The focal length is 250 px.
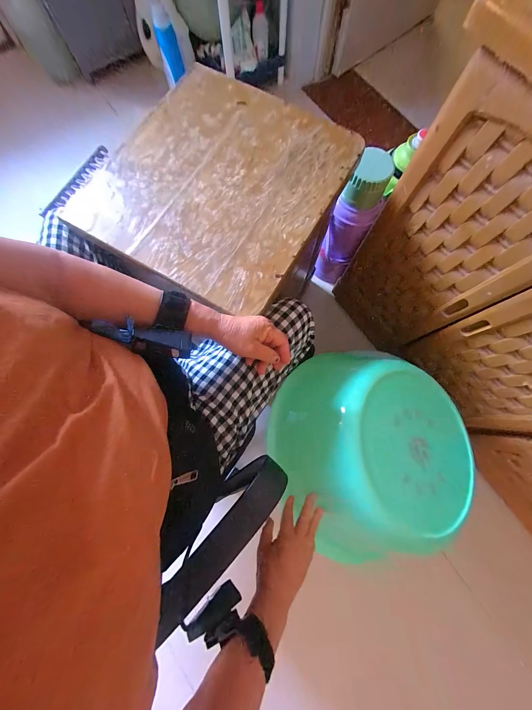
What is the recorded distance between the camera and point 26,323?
0.199 metres

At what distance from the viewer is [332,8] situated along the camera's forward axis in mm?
890

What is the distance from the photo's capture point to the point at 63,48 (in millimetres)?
1280

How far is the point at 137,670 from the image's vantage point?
0.181 meters

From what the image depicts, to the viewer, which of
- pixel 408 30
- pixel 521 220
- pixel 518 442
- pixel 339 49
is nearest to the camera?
pixel 521 220

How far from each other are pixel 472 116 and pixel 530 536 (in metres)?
1.405

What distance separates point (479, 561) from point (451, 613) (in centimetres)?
23.3

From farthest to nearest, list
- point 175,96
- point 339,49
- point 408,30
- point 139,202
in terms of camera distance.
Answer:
point 408,30, point 339,49, point 175,96, point 139,202

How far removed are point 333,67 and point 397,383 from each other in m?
1.531

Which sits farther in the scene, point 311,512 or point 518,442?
point 518,442

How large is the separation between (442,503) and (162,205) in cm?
71.7

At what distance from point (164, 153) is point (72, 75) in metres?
1.710

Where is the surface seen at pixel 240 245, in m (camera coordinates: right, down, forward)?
(-0.044, -0.185, 0.415)

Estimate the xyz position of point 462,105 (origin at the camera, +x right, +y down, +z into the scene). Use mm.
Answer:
(261, -330, 326)

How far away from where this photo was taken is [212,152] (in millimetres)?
465

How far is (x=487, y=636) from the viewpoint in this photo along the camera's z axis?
35.87 inches

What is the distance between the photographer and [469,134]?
1.127ft

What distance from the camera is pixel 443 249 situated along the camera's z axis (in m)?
0.476

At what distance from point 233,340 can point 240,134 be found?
16.39 inches

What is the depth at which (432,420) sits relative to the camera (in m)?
0.493

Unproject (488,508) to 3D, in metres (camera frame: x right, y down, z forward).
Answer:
(0.944, 0.652, 1.047)

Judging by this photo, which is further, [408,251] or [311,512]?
[408,251]

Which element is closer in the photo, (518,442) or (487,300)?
(487,300)
